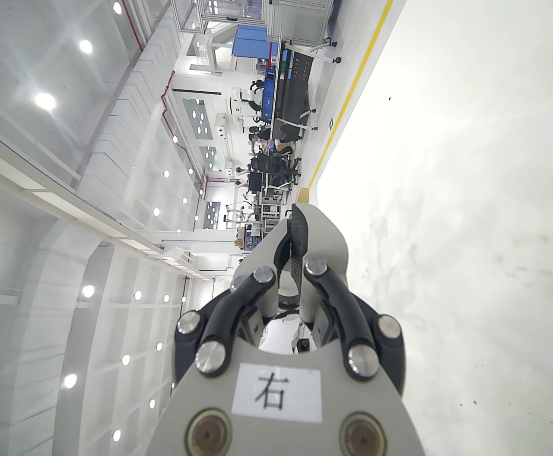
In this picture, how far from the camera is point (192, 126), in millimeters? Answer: 5748
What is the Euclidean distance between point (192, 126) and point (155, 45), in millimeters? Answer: 2175
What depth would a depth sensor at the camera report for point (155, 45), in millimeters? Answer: 3686
